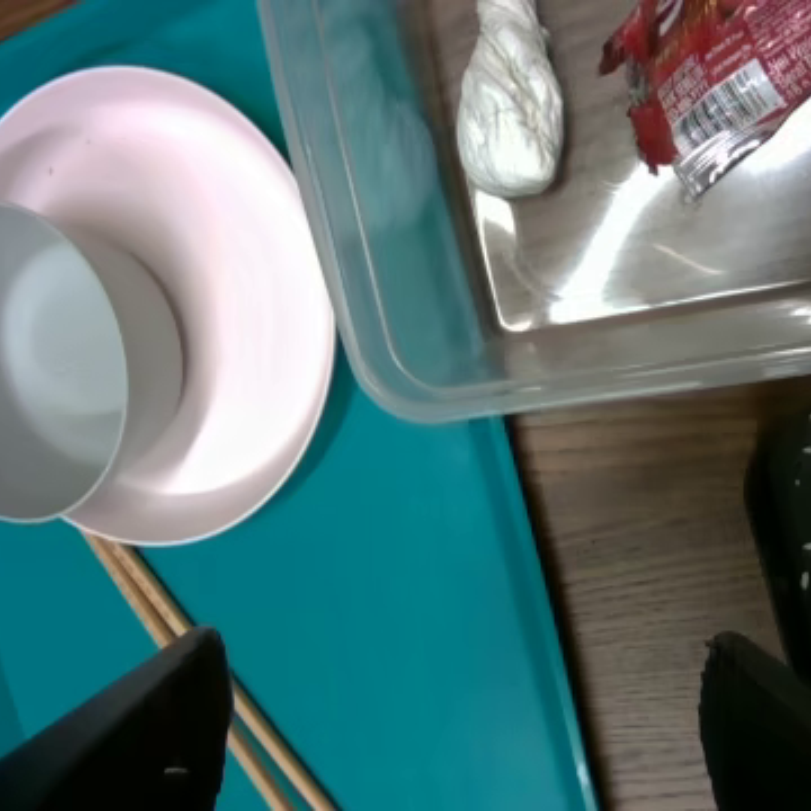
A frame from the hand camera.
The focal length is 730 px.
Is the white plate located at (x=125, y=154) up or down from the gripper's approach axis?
up
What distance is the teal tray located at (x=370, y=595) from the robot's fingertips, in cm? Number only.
21.1
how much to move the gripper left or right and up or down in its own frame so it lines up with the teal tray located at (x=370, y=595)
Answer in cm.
left 3.8 / down 12.4
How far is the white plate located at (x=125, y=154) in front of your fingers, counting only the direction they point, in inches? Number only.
9.4
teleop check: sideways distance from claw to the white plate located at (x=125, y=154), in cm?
left 13.9
